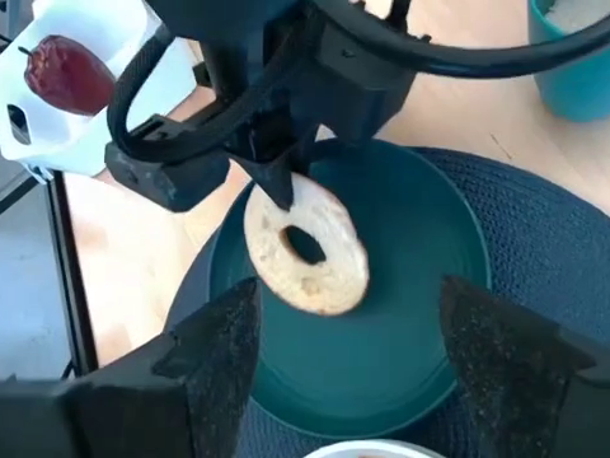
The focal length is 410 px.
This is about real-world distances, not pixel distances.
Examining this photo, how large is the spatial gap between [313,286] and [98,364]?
0.25 meters

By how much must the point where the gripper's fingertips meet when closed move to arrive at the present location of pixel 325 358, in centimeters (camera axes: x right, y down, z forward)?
(0.4, 7.2, 17.9)

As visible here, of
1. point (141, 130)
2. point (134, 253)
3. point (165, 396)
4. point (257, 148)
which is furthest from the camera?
point (134, 253)

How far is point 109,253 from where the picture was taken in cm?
42.0

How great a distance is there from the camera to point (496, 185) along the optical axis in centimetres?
27.0

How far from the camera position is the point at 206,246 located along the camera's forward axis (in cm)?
36.5

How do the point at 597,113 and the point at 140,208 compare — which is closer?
the point at 597,113

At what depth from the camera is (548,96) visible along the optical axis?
0.25 m

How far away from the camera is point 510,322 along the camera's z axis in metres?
0.08

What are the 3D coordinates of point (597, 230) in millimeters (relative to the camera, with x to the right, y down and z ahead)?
(173, 1, 241)

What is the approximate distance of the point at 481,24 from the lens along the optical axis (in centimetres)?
30.1

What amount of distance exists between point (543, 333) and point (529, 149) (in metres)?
0.24

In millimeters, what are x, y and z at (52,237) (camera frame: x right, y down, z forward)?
(-283, 9, 460)

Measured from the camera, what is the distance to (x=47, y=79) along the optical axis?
1.287ft

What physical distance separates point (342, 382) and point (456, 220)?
131 mm

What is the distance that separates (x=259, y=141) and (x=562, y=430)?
175mm

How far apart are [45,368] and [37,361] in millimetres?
15

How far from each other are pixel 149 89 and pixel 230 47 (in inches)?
9.65

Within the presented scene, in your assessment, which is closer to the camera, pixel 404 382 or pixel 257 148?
pixel 257 148

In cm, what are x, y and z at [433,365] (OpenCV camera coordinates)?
(8.0, 8.5, 25.5)

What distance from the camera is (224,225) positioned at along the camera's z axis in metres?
0.32

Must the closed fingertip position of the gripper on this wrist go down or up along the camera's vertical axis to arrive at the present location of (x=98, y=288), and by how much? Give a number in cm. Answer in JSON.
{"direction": "down", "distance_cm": 4.2}

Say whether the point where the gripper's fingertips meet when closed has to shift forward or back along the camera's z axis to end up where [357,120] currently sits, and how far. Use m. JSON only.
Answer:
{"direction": "forward", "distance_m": 0.080}

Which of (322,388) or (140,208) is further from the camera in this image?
(140,208)

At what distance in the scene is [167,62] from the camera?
0.38 metres

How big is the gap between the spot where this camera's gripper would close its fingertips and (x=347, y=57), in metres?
0.11

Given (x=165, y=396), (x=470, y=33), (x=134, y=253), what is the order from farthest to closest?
(x=134, y=253), (x=470, y=33), (x=165, y=396)
